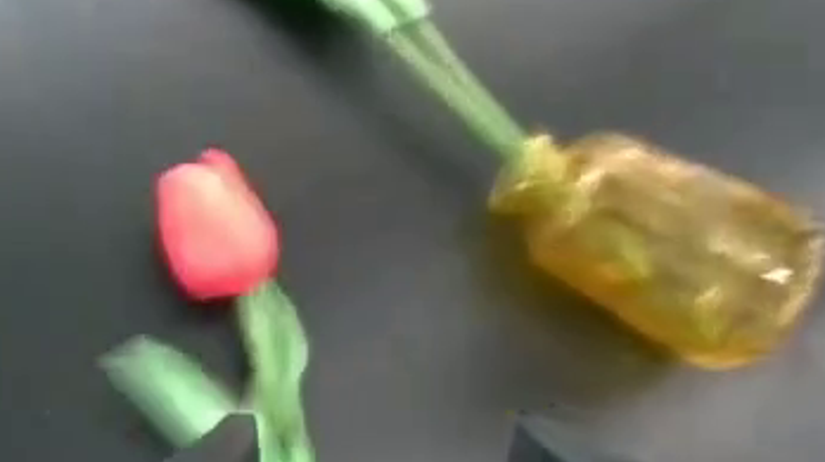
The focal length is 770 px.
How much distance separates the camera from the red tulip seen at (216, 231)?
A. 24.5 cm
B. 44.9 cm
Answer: A
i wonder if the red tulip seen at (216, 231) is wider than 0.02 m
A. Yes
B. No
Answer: A
